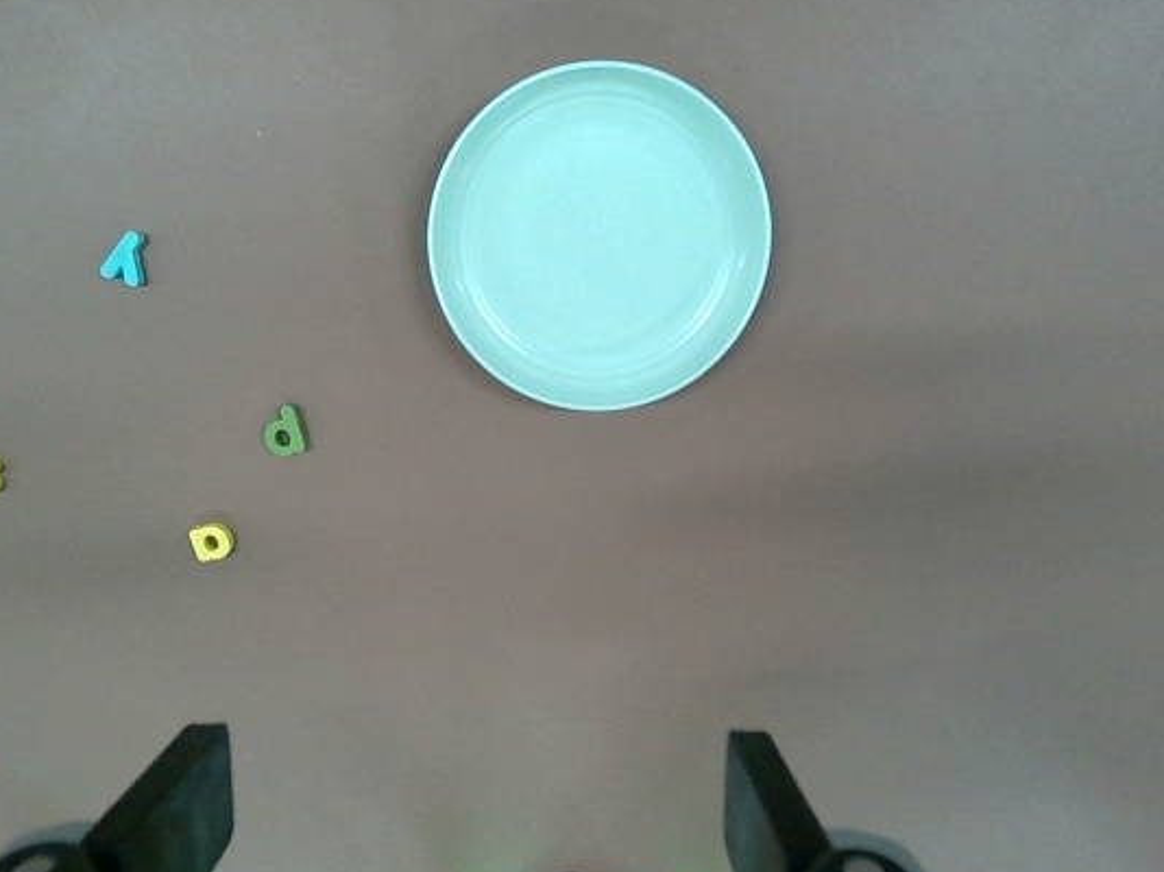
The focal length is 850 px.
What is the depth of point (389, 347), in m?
0.535
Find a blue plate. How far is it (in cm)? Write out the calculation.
Pixel: (602, 225)
Opposite edges: (599, 62), (599, 408)
Apparent span = 408 - 62 = 346 px
Physical span ≈ 19.9 cm
Distance = focal length * physical span / apparent span = 850 * 19.9 / 346 = 48.9 cm
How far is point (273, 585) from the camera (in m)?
0.587
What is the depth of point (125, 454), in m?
0.558
